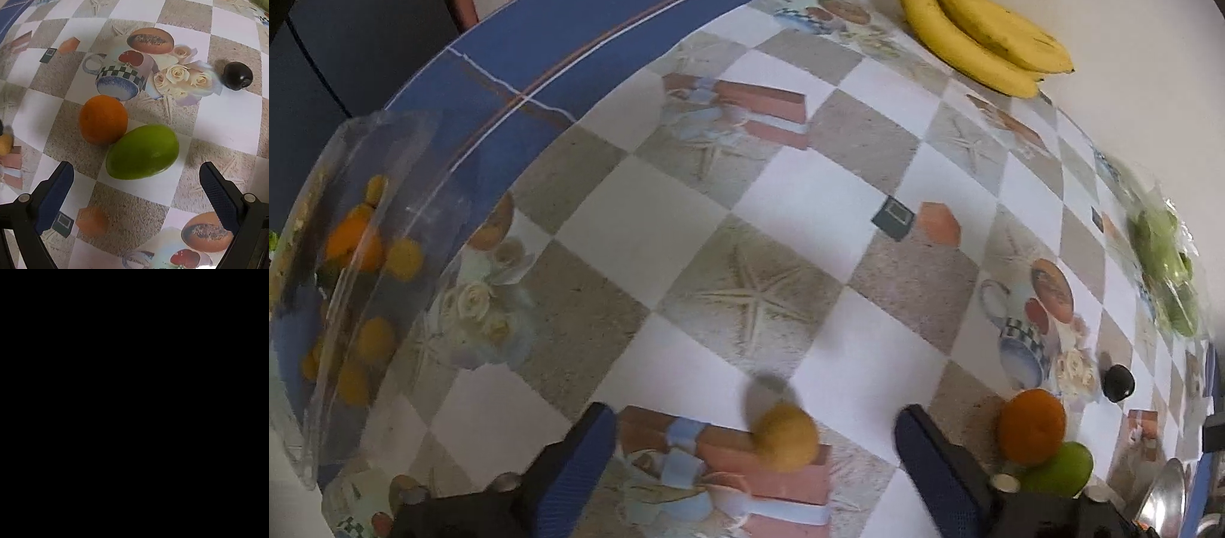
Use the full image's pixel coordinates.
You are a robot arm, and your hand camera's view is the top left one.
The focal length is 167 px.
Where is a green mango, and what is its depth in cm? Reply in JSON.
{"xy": [142, 155], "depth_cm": 10.7}
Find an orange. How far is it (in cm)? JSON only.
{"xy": [103, 119], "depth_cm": 11.7}
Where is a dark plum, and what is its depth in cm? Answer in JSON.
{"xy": [237, 78], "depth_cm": 12.5}
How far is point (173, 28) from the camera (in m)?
0.17
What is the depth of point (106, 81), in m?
0.16
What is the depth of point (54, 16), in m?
0.22
